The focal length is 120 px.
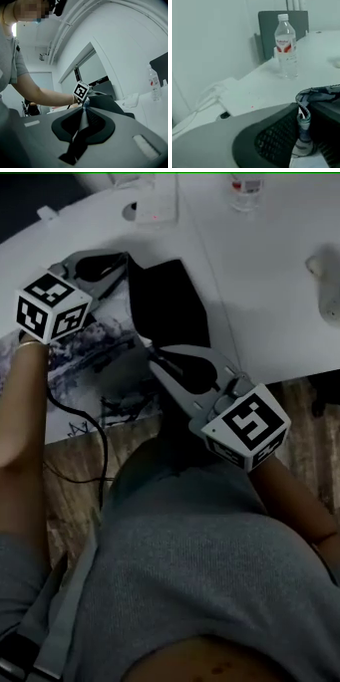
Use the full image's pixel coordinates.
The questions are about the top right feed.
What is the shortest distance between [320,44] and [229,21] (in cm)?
57.4

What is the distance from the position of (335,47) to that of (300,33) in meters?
0.402

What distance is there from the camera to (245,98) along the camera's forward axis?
1.090ft

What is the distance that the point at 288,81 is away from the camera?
1.301 ft

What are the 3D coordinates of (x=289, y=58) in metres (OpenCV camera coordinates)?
(0.104, -0.078, 0.353)

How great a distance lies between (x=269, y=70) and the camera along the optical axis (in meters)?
0.508

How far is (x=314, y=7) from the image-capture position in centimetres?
92.4

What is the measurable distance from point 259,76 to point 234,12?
316 millimetres

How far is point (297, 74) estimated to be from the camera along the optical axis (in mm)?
418

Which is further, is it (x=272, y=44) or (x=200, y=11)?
(x=272, y=44)

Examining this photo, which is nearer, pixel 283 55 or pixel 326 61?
pixel 283 55

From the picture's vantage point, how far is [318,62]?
17.83 inches

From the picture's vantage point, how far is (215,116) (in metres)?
0.339

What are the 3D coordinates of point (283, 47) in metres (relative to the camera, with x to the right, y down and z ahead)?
(0.080, -0.110, 0.335)

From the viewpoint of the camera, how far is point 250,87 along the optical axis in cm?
42.7

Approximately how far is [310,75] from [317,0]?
1.039 meters

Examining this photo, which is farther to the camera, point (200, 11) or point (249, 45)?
point (249, 45)
